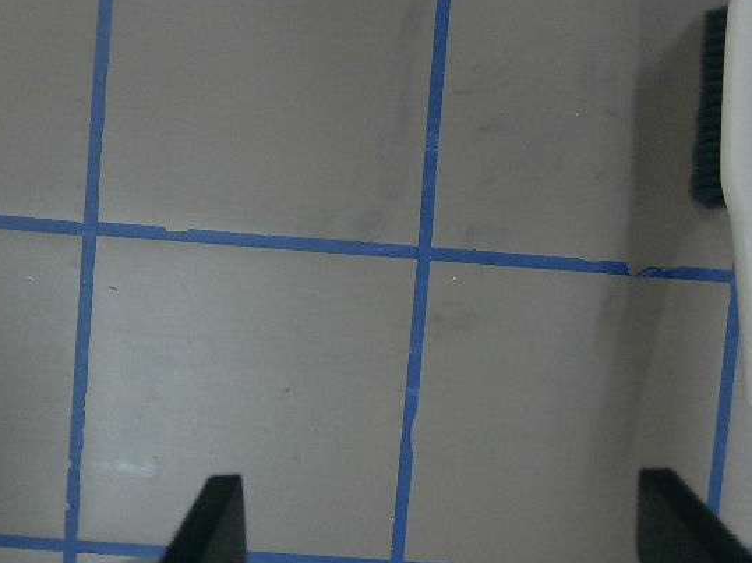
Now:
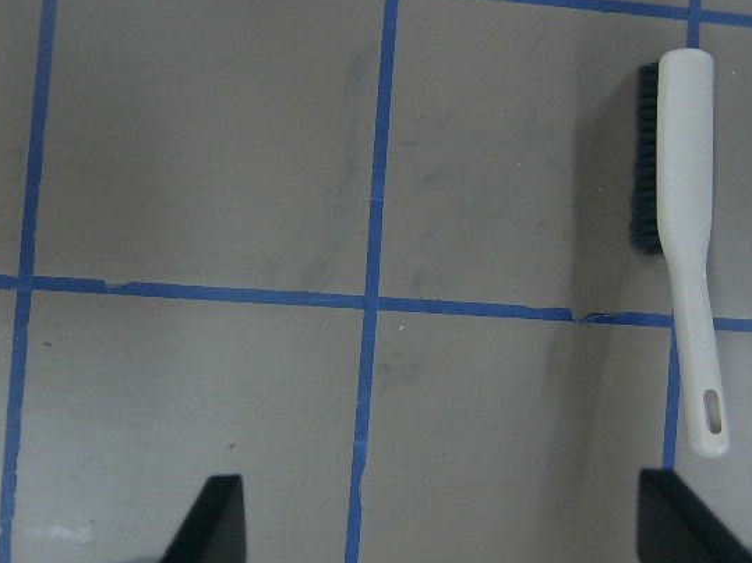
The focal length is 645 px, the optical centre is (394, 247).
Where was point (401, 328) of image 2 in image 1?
[454, 278]
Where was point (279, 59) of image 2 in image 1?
[335, 6]
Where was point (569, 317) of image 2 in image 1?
[625, 270]
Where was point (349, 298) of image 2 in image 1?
[402, 248]
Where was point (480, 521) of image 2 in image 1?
[529, 471]
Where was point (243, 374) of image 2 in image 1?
[298, 320]
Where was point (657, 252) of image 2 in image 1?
[719, 206]
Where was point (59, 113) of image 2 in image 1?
[120, 63]
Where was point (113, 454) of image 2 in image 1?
[175, 395]
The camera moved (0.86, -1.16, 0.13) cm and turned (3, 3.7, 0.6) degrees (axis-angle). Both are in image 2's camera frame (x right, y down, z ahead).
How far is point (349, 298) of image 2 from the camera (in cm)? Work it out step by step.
In image 1: (402, 248)
Lens distortion: small
Without the rotation = (402, 248) rotated by (-3, -3.7, -0.6) degrees = (360, 282)
Parallax in y = 282 − 298 = -16 px
Pixels from centre = 282 − 247 = 35 px
Depth = (focal length × move down − pixels from centre × move ahead) ÷ parallax = (645 × (-1.16) − 35 × 0.13) ÷ (-16) = (-748.2 − 4.55) ÷ (-16) = -752.75 ÷ (-16) = 47.0 cm
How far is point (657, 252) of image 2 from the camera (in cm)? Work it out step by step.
In image 1: (719, 206)
Lens distortion: small
Without the rotation = (719, 206) rotated by (-3, -3.7, -0.6) degrees = (667, 237)
Parallax in y = 237 − 252 = -15 px
Pixels from centre = 237 − 247 = -10 px
Depth = (focal length × move down − pixels from centre × move ahead) ÷ parallax = (645 × (-1.16) − (-10) × 0.13) ÷ (-15) = (-748.2 − (-1.3)) ÷ (-15) = -746.9 ÷ (-15) = 49.8 cm
